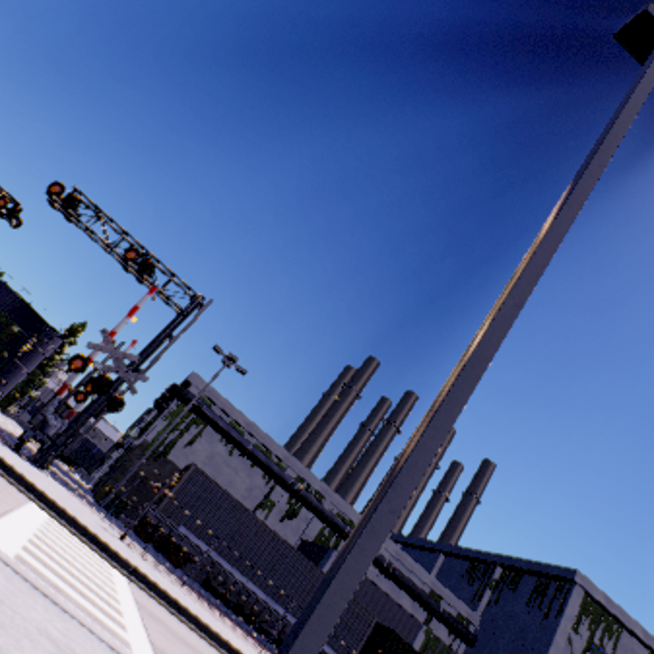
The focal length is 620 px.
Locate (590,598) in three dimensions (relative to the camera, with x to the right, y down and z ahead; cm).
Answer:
(1966, 1951, 4761)

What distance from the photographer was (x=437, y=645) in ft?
148

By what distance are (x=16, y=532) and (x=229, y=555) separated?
23840 mm

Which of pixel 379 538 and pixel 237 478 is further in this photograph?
pixel 237 478

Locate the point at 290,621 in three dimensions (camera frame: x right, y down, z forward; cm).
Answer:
(-150, 1385, 3288)

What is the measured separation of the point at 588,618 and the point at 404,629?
46.4 feet

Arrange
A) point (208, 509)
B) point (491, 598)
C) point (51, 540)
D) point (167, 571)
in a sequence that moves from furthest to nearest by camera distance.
1. point (491, 598)
2. point (208, 509)
3. point (167, 571)
4. point (51, 540)

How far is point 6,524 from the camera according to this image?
10255mm

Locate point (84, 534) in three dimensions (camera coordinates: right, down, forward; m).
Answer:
(-5.80, 4.88, 16.83)

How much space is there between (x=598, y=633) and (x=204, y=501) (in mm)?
32579

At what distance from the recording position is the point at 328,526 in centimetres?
5143

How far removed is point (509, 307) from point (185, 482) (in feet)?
97.3

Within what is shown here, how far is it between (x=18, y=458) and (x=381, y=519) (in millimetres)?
19893

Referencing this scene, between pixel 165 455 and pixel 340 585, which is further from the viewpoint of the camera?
pixel 165 455

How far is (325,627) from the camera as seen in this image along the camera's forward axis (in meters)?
4.31

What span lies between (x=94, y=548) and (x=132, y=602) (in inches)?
148

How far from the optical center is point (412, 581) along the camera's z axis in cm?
5273

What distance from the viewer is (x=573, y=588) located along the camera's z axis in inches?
1848

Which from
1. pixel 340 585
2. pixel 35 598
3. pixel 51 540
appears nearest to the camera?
pixel 340 585

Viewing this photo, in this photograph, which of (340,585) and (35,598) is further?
(35,598)

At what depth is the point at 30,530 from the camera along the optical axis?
455 inches

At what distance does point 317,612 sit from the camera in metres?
4.31

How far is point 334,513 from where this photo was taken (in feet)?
173
